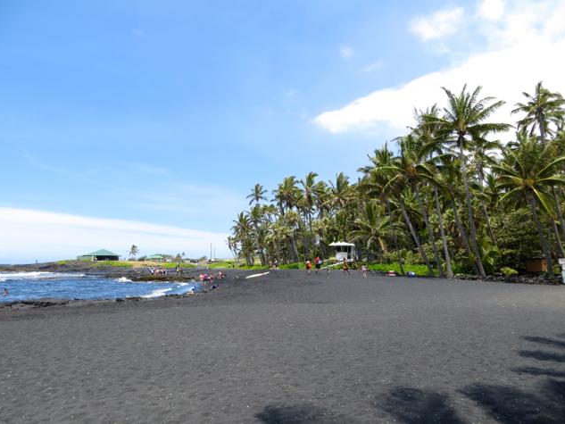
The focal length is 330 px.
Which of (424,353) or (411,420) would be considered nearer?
(411,420)

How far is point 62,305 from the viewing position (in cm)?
1897

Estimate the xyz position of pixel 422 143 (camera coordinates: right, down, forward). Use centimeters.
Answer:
(1306, -639, 3089)

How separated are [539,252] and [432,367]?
1294 inches

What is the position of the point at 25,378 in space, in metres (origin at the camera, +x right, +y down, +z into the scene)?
(-5.07, 3.28, 6.55)

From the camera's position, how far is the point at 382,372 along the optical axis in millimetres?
6328

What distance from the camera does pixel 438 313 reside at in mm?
12295

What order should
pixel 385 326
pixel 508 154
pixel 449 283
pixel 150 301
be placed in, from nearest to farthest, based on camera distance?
pixel 385 326
pixel 150 301
pixel 449 283
pixel 508 154

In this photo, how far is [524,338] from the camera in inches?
330

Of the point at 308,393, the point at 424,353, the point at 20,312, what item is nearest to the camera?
the point at 308,393

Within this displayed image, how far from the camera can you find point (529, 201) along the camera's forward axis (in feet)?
85.0

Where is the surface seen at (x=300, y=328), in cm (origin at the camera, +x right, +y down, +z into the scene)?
(56, 366, 1046)

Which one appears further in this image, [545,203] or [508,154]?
[508,154]

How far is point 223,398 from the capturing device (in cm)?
536

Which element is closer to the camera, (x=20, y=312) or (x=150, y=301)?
(x=20, y=312)

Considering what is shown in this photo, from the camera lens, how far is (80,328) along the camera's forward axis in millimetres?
11297

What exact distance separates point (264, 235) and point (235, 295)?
52.5m

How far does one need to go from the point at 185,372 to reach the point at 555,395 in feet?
20.8

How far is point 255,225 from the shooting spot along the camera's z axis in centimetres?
7632

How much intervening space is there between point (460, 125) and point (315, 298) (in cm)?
1897

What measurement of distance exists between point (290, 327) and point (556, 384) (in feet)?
22.1

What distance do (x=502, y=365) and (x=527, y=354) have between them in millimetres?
1109

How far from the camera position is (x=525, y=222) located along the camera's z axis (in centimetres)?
3228
